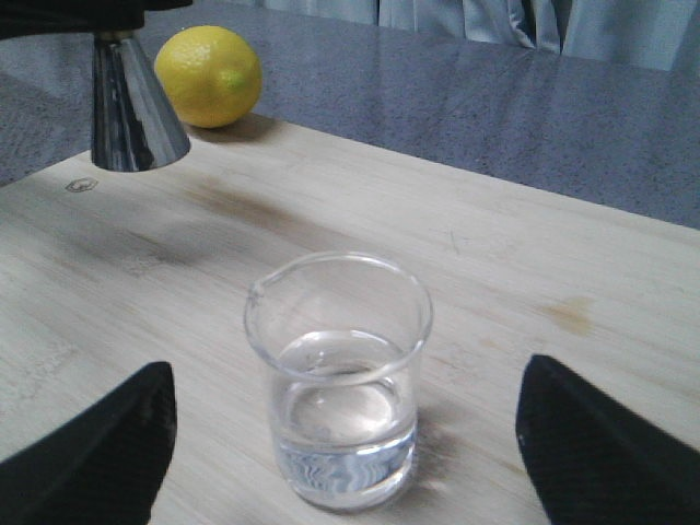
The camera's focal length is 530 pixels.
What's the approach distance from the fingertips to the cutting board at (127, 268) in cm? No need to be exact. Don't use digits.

thirteen centimetres

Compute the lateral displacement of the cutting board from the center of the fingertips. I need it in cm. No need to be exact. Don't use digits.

left by ten centimetres

